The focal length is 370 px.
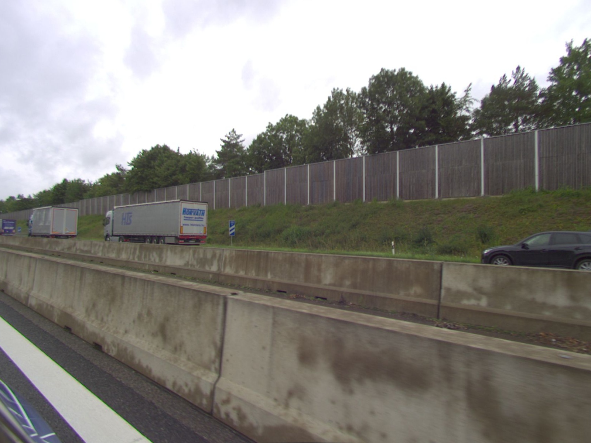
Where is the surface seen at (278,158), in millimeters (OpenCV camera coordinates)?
(-2542, -9382, 56183)

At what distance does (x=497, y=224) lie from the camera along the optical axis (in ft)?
85.0

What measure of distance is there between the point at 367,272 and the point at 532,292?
8.55ft

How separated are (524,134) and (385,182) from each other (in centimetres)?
1284

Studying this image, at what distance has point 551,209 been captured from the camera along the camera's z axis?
980 inches

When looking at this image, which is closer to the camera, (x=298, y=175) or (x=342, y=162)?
(x=342, y=162)

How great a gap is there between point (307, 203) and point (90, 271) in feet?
109

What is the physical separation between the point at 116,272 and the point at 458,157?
29336mm

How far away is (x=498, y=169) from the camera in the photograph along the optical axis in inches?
1176

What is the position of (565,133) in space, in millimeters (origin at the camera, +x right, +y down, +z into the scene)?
(20166, -6376, 26741)

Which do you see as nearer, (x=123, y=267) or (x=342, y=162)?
(x=123, y=267)

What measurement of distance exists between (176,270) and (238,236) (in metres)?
31.0

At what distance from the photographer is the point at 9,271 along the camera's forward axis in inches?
330

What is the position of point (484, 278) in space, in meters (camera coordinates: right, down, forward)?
(2.79, 0.82, 5.32)

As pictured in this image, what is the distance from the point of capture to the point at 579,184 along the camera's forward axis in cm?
2609

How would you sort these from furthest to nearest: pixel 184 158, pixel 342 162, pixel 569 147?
pixel 184 158
pixel 342 162
pixel 569 147

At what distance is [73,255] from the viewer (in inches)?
723

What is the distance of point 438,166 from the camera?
33.4 metres

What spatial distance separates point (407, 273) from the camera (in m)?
6.22

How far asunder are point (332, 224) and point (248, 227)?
12389 mm

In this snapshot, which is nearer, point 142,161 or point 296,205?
point 296,205

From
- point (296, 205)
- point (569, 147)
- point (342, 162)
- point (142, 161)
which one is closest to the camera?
point (569, 147)

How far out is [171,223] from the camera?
30695mm
